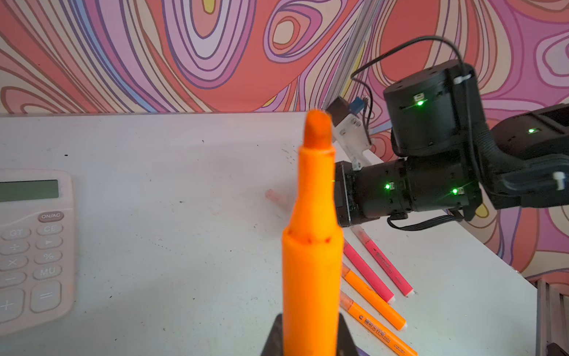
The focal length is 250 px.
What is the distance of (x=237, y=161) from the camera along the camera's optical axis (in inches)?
18.66

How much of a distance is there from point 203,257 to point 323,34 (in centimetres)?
63.7

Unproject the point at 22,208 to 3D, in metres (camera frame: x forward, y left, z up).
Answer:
(0.260, 0.250, -0.028)

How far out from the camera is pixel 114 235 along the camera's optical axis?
297 millimetres

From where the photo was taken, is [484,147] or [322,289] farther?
[484,147]

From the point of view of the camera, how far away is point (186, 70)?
532 millimetres

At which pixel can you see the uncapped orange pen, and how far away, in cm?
(311, 240), 5.6 cm

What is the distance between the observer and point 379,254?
1.276 ft

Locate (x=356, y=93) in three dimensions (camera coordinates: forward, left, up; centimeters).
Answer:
(80.3, -24.2, 26.0)

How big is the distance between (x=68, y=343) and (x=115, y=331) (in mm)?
31

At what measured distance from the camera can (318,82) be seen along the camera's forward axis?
786mm

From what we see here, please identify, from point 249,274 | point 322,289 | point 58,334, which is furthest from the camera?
point 249,274

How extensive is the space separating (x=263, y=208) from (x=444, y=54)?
587mm

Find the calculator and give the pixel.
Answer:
[10,248]

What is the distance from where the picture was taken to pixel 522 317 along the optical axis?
0.40 m

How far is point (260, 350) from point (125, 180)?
0.27 meters

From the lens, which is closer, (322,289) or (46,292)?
(322,289)

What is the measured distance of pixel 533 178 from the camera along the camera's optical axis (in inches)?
6.70

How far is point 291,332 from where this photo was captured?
64 millimetres
